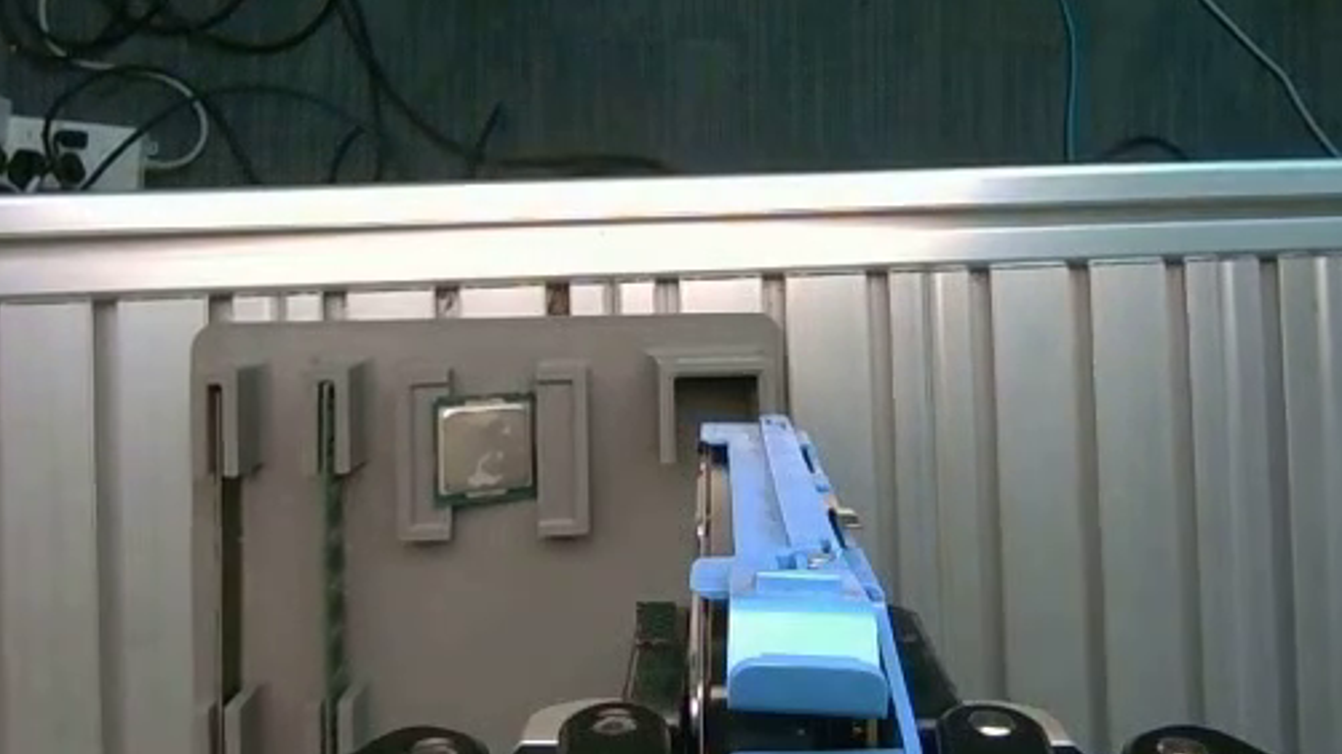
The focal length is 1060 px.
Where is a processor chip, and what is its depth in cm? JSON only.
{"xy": [487, 447], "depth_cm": 36.6}
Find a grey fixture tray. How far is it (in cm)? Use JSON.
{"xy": [402, 656], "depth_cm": 36.6}
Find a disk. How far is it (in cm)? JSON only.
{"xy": [765, 509], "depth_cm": 17.7}
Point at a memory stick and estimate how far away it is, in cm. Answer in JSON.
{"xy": [335, 576], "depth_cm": 36.1}
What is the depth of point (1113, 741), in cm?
40.4
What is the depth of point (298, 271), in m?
0.379
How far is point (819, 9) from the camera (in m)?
1.279
